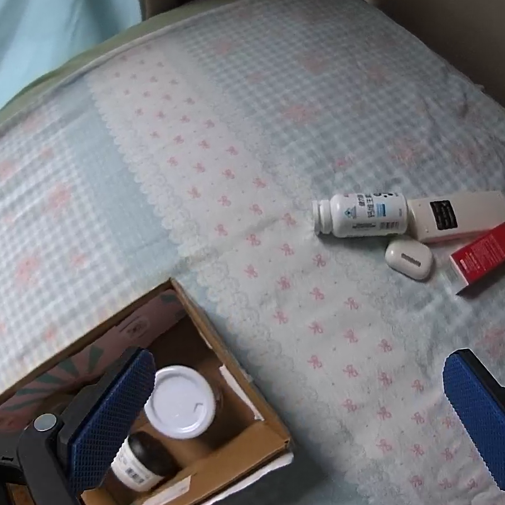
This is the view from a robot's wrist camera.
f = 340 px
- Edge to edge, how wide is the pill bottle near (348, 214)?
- That'd be about 4.8 centimetres.
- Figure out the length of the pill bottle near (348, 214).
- Maybe 10.4 centimetres.
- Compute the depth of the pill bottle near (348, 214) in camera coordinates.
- The camera is 36.6 centimetres from the pill bottle near (348, 214).
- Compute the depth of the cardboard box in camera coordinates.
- Depth: 26.8 centimetres.
